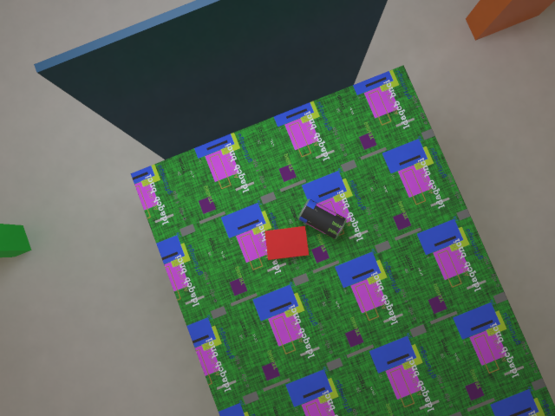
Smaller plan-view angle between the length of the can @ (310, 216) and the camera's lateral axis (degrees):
29
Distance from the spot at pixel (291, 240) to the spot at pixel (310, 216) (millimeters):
94
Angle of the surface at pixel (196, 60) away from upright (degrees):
0
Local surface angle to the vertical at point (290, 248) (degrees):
90
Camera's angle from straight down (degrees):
5
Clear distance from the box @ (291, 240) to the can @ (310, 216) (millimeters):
9
